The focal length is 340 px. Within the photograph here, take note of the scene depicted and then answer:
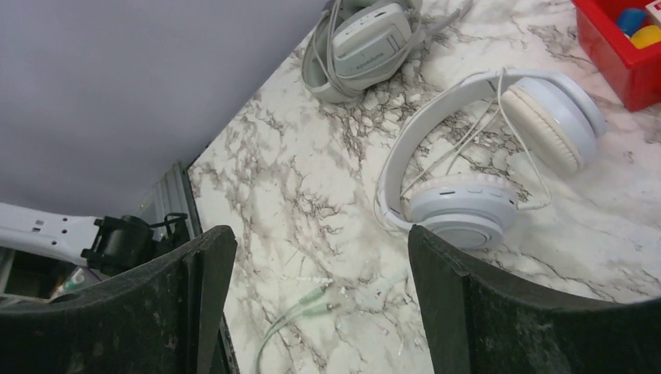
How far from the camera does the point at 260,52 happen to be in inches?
28.45

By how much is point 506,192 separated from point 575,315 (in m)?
0.245

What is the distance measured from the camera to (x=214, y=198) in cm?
63.1

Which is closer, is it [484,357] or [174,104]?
[484,357]

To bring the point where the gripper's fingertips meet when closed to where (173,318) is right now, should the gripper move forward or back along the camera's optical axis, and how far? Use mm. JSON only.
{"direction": "back", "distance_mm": 57}

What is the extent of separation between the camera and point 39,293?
232.0 cm

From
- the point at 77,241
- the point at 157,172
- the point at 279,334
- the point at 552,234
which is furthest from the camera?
the point at 157,172

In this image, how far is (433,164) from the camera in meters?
0.384

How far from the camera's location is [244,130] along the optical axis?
67.1cm

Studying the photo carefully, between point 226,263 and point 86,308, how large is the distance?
76 millimetres

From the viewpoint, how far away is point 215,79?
2.347ft

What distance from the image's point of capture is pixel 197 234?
2.008 ft

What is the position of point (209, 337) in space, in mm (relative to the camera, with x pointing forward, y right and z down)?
(118, -43, 52)

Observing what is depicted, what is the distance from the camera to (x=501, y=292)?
0.074 m

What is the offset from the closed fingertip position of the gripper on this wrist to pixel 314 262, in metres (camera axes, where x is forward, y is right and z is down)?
(0.277, -0.017, 0.073)

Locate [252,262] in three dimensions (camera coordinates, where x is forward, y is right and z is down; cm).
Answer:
(49.4, -11.6, 10.8)

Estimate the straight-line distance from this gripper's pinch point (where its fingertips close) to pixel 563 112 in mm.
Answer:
220

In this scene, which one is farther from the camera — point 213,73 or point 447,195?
point 213,73

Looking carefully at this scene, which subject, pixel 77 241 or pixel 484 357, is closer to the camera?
pixel 484 357

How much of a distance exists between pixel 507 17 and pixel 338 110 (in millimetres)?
250

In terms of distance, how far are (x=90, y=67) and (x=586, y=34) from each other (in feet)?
2.433

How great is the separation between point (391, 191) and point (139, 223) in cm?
39.4

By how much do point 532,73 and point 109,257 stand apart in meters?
0.561

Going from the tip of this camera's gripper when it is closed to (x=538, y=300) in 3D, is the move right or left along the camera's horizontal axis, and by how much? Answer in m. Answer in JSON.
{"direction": "right", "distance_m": 0.046}

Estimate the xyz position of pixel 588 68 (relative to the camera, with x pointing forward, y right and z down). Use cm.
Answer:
(32.7, 25.1, -11.7)

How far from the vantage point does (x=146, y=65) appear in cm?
64.4

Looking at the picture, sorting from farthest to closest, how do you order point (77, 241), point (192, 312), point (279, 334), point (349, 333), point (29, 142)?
point (29, 142) > point (77, 241) > point (279, 334) > point (349, 333) > point (192, 312)
